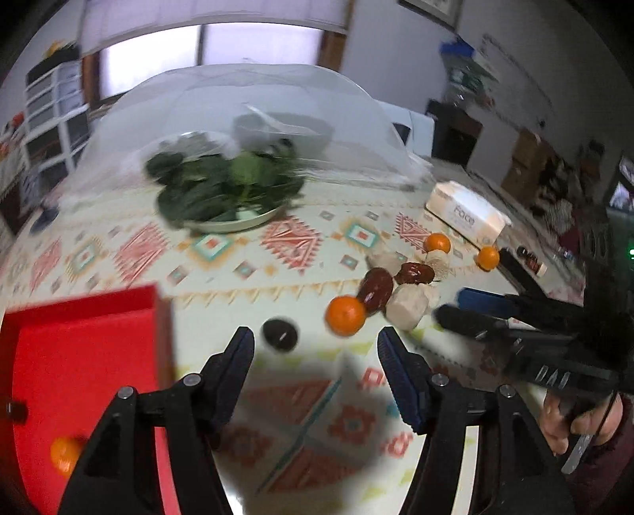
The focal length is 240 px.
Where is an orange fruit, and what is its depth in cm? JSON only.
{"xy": [346, 315], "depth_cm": 18.5}
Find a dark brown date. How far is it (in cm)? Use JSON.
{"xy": [375, 290], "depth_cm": 20.8}
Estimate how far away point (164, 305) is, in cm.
17.2
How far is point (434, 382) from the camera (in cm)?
6.7
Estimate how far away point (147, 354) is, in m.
0.15
